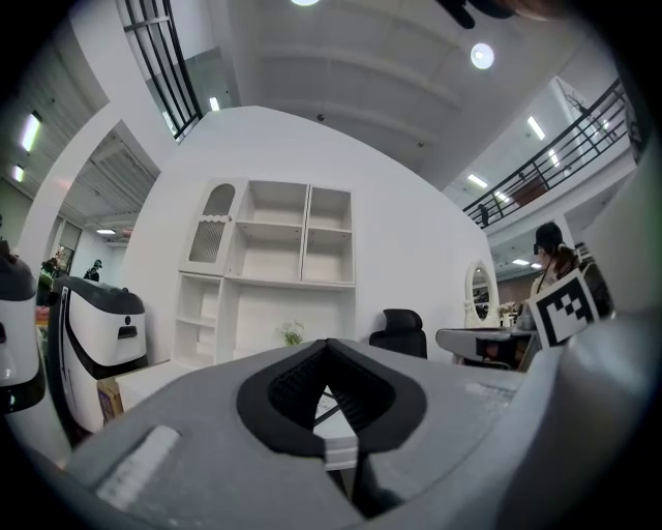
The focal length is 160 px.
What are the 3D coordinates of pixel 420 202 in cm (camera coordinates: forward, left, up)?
(144.7, -97.5, 64.4)

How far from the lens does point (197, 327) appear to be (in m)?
0.796

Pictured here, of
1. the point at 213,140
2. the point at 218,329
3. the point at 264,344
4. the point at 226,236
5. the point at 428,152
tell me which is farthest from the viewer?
the point at 428,152

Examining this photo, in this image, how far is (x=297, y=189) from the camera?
98.2 cm

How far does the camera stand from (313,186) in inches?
37.18

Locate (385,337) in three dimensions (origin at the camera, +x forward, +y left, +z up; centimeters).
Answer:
(88.6, -35.6, -46.5)

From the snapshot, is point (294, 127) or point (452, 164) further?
point (452, 164)

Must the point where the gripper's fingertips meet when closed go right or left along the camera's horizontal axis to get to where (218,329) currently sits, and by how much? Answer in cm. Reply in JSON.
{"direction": "left", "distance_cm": 55.3}

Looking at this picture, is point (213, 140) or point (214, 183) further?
point (213, 140)

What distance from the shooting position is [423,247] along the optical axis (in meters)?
1.283

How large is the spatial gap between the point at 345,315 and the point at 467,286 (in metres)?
1.326

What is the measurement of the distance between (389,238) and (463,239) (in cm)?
107.0

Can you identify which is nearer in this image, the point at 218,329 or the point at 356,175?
the point at 218,329

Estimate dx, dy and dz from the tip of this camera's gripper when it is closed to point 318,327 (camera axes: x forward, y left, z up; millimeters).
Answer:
(852, 72, -361)

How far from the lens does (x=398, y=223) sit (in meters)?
1.303

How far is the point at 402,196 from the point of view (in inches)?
55.76

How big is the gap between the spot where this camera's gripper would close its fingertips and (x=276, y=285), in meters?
0.837

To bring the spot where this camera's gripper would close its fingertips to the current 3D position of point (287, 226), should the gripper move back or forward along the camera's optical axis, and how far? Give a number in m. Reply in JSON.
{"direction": "forward", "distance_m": 0.745}

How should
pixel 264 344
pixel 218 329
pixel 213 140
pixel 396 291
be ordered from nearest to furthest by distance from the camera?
pixel 218 329
pixel 264 344
pixel 396 291
pixel 213 140

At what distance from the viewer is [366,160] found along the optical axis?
4.842 feet

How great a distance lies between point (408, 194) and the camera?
1.443m

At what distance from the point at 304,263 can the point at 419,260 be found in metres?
1.007

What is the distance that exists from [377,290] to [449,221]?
127.6 cm

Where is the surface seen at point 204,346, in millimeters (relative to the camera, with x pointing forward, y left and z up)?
(780, 795, -534)

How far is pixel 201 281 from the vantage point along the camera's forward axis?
798mm

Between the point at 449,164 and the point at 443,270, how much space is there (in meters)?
4.632

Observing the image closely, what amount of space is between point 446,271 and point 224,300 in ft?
5.735
